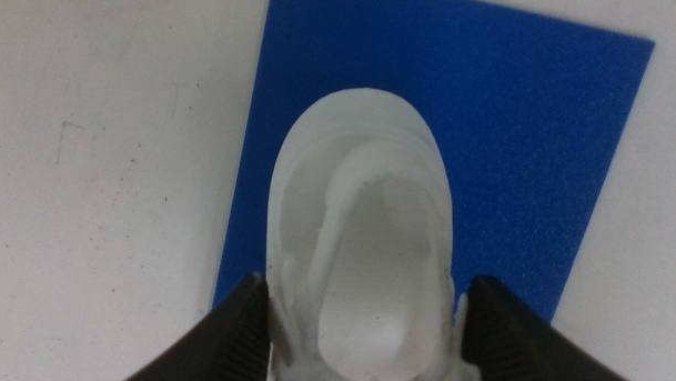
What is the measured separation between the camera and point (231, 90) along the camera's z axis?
15.1 cm

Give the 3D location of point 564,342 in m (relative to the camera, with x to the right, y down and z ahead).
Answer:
(0.040, 0.027, 0.089)

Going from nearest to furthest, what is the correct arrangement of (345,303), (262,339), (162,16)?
(262,339)
(345,303)
(162,16)

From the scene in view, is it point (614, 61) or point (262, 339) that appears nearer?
point (262, 339)

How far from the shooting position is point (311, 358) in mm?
124

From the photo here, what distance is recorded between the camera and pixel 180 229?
15.9 cm

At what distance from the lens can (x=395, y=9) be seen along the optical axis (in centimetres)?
14.0

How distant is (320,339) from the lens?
0.13 m

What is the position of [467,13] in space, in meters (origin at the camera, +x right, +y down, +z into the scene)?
(0.035, -0.048, 0.137)

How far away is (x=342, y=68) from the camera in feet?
0.47

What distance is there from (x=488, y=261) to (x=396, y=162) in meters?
0.04

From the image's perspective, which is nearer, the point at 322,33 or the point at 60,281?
the point at 322,33

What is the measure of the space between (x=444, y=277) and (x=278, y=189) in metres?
0.05

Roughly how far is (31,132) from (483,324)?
0.15 m

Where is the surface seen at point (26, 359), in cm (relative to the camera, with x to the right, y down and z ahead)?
(-11.0, 5.9, 17.5)

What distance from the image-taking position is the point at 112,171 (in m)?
0.16

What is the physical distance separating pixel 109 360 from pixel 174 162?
0.238ft

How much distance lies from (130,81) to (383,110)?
80 mm

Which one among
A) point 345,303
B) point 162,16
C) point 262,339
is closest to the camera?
point 262,339

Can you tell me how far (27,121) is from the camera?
6.42 inches

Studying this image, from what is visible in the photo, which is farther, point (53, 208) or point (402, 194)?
point (53, 208)

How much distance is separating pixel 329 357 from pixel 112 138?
9.7 cm

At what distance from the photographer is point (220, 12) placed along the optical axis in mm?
149
